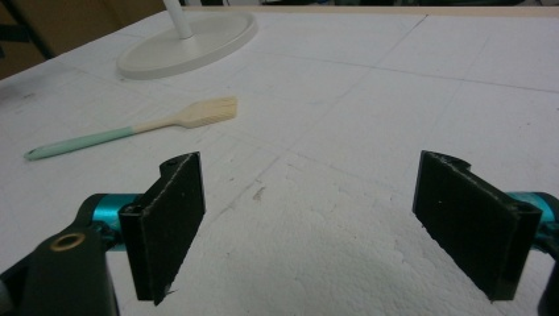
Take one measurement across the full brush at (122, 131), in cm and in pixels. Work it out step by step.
Actual span ≈ 20.0 cm
Opposite edges: (24, 155), (236, 105)
Apparent span = √((236 - 24)² + (155 - 105)²) = 218 px
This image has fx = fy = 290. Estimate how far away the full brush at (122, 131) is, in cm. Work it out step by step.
Depth = focal length × actual span / apparent span = 290 × 20.0 / 218 = 26.6 cm
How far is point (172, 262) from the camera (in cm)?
7.6
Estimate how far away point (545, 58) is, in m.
0.209
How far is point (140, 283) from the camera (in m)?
0.067
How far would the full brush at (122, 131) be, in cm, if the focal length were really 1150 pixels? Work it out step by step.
Depth = focal length × actual span / apparent span = 1150 × 20.0 / 218 = 105.5 cm
